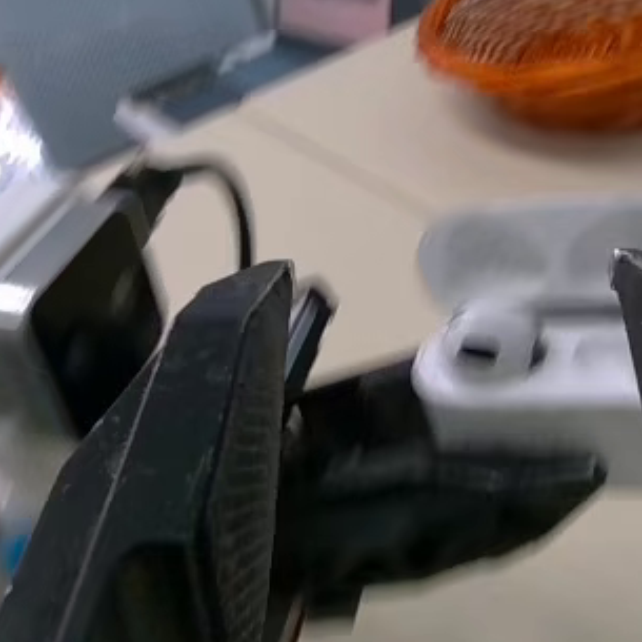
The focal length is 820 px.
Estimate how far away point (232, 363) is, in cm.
7.2
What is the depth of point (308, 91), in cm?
70.4
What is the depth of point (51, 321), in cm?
15.3
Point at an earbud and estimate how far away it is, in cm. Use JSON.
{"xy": [495, 339], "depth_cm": 14.7}
